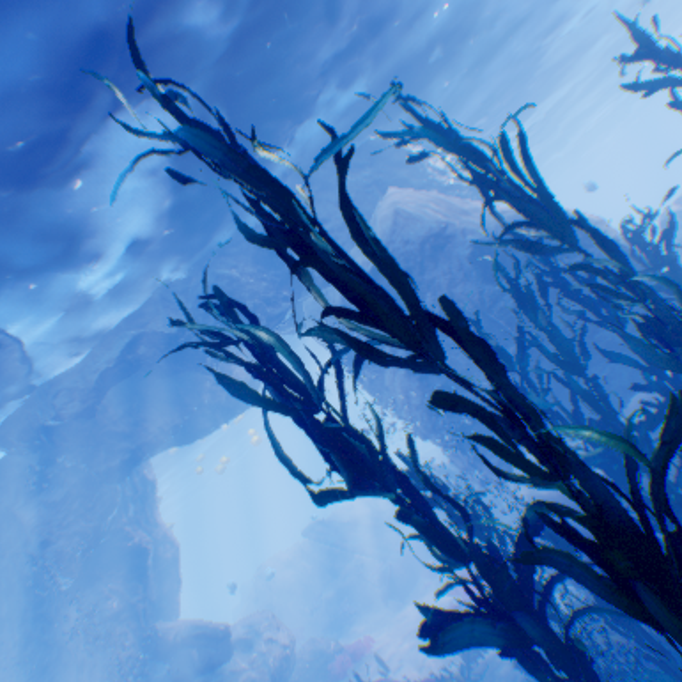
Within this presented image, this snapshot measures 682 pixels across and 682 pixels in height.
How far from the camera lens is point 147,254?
540 inches

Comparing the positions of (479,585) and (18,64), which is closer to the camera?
(479,585)

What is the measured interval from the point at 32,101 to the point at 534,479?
27.5 ft

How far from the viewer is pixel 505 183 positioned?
5.81 m

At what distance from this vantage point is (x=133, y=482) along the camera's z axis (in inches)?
817

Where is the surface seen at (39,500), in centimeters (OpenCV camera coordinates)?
(-956, 504, 1710)

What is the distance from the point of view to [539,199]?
5.63 m

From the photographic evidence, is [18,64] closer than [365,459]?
No

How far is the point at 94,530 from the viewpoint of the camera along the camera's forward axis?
1756cm

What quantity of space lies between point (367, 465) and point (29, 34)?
696cm

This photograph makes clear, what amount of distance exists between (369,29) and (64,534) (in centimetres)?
1630

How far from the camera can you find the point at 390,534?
29481 millimetres

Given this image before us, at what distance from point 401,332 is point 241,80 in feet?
31.6

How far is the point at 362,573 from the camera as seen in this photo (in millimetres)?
28167

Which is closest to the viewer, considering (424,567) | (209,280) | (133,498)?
(209,280)

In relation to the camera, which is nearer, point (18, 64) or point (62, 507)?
point (18, 64)

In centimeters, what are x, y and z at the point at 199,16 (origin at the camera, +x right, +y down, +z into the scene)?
(-228, -515, 878)

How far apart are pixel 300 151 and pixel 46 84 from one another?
802 cm

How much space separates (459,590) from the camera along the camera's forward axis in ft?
59.3

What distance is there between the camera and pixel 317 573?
1215 inches

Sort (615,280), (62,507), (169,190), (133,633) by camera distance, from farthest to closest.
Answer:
(133,633), (62,507), (169,190), (615,280)

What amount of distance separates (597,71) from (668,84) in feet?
93.6

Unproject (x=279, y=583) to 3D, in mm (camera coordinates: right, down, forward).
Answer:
(-3493, 13141, 30631)
